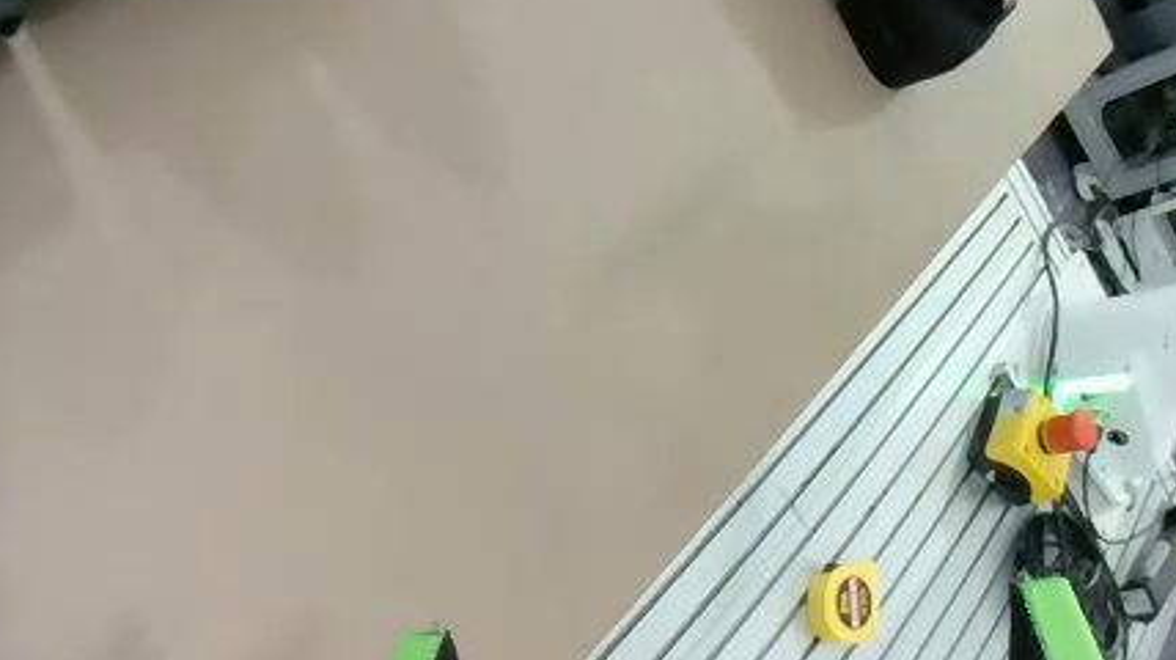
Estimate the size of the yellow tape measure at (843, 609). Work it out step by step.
Physical size ≈ 5.8 cm
Edges: (843, 565), (843, 644)
Apparent size = 644 − 565 = 79 px
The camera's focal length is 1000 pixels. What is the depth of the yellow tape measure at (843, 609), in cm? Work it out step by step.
Depth = focal length × physical size / apparent size = 1000 × 5.8 / 79 = 73.4 cm
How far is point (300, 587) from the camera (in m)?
0.356
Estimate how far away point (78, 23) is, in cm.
33.0
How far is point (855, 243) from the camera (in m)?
0.616
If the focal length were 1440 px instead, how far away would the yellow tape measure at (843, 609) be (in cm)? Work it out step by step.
Depth = focal length × physical size / apparent size = 1440 × 5.8 / 79 = 105.7 cm
